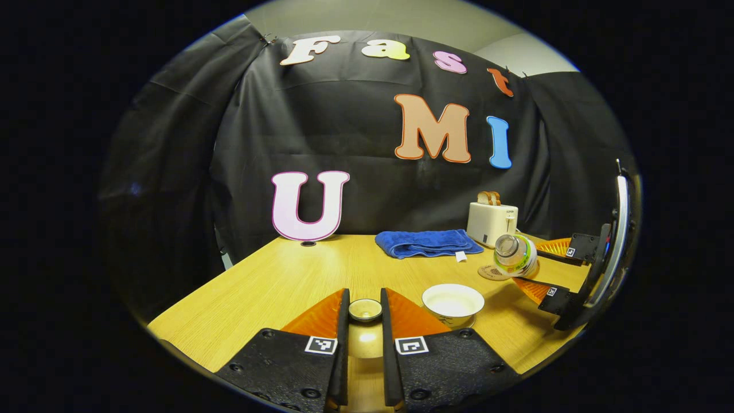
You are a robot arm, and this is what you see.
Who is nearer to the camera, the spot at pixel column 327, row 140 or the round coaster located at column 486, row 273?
the round coaster located at column 486, row 273
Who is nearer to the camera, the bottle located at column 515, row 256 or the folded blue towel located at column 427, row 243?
the bottle
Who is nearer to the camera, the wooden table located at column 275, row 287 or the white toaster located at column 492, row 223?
the wooden table
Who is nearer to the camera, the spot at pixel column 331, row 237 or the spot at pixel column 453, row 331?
the spot at pixel column 453, row 331
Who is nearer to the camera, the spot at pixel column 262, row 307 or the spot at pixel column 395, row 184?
the spot at pixel column 262, row 307
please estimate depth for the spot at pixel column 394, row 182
27.4 inches
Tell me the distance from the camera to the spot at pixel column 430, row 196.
28.1 inches
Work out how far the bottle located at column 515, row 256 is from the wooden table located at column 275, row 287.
15.5 inches
